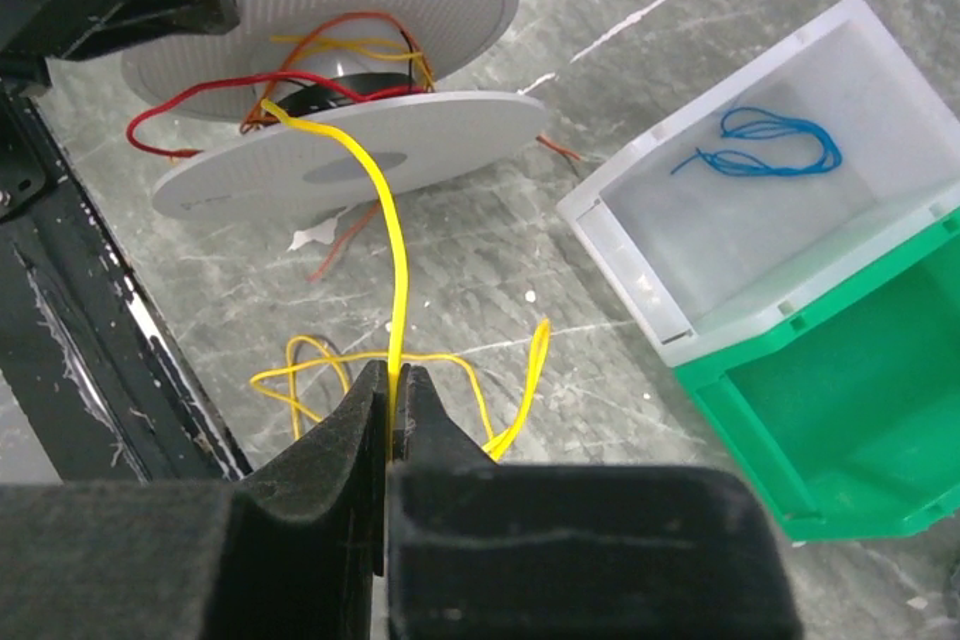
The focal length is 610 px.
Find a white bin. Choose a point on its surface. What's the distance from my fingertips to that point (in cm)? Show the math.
Where the fingertips would meet: pixel (399, 375), depth ≈ 14.9 cm
White bin: pixel (717, 247), depth ≈ 39.1 cm
Ahead = object depth − fingertip depth = 39.1 − 14.9 = 24.2 cm
Right of the fingertips ≈ 19.4 cm
Down from the fingertips ≈ -5.1 cm
Distance = √(ahead² + right² + down²) = √(24.2² + 19.4² + (-5.1)²) = 31.4 cm
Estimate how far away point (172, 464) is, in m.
0.427
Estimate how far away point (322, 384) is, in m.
0.418
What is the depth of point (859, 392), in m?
0.380
